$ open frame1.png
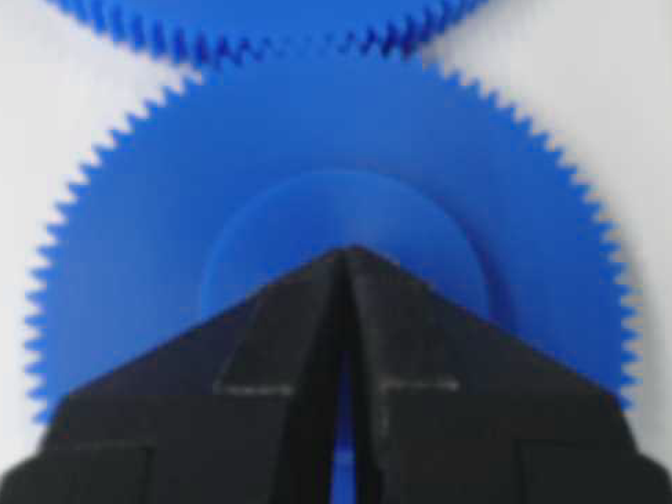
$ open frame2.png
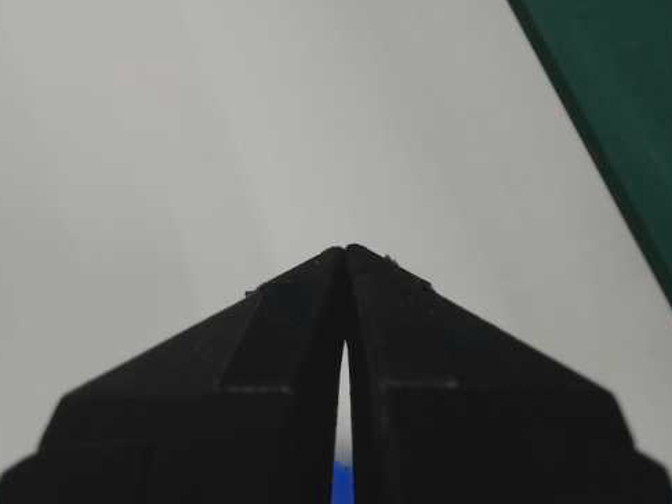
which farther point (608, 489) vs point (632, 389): point (632, 389)
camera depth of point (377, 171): 32.1 cm
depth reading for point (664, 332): 29.0 cm
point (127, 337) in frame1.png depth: 17.5 cm
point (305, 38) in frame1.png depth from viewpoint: 19.3 cm
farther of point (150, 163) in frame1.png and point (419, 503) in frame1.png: point (150, 163) in frame1.png
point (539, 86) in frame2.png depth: 32.7 cm
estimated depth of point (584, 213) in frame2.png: 30.7 cm
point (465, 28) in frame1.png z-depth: 22.0 cm
